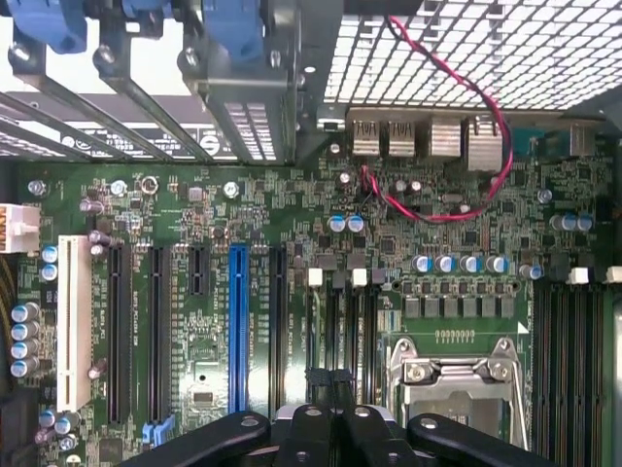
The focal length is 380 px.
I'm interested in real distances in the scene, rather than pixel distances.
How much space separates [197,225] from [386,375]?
12.7 centimetres

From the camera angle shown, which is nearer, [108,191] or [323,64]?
[323,64]

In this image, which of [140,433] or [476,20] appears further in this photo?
[140,433]

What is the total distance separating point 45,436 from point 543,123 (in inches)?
11.38

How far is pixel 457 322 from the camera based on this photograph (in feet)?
0.683

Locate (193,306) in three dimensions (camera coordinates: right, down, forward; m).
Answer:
(-0.061, 0.036, 0.202)

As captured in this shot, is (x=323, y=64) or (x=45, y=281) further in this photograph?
(x=45, y=281)

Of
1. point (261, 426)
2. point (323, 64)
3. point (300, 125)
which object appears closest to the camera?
point (261, 426)

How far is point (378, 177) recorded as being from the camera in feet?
0.676

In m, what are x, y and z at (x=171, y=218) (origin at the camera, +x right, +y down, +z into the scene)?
(-0.073, -0.010, 0.201)

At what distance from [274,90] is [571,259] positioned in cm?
19.6

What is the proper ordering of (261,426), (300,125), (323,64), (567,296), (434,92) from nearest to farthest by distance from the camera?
1. (261,426)
2. (323,64)
3. (434,92)
4. (300,125)
5. (567,296)

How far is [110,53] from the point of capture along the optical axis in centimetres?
9.3

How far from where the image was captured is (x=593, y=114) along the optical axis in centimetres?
17.5

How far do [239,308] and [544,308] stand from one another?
165 mm

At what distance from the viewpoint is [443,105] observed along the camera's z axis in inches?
6.65

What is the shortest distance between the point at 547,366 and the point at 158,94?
0.230 metres

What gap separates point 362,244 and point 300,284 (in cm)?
3.9

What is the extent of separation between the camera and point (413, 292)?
0.678ft

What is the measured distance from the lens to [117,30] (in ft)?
0.304

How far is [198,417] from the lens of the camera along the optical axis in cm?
20.2

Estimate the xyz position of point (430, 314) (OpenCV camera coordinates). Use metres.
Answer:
(0.063, 0.040, 0.200)

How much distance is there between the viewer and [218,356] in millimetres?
202
